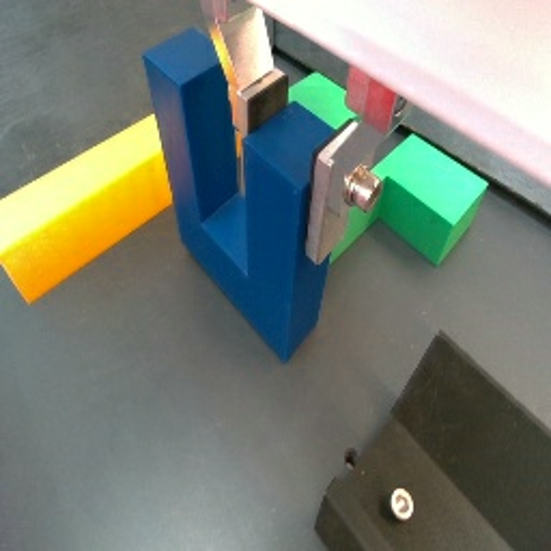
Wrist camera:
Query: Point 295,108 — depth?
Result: Maybe 14.7 cm.
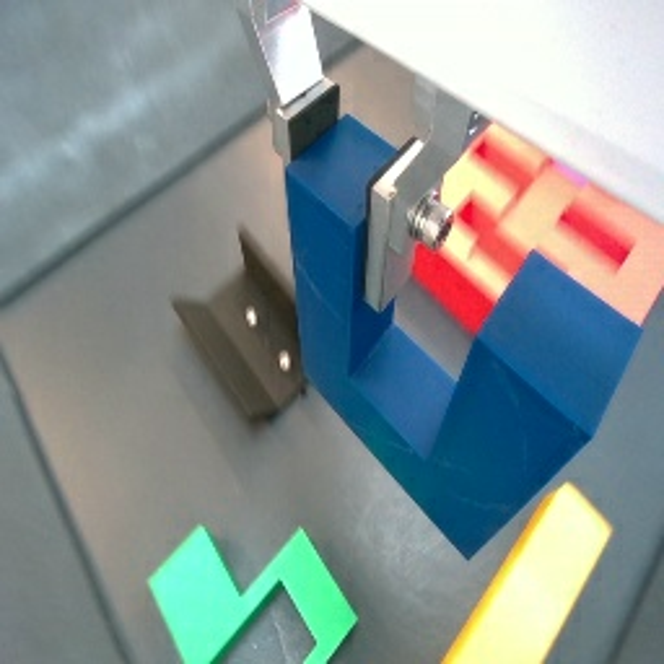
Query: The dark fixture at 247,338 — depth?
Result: Maybe 39.0 cm.
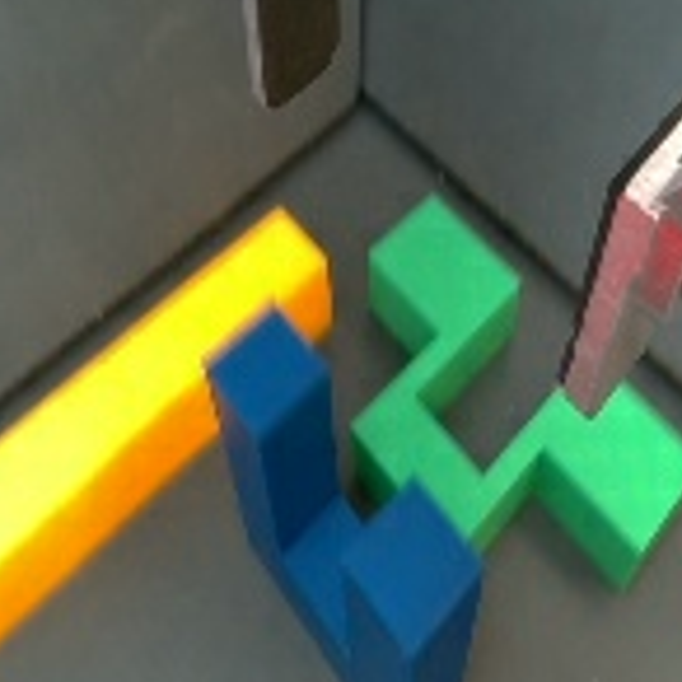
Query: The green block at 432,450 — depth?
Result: Maybe 30.4 cm.
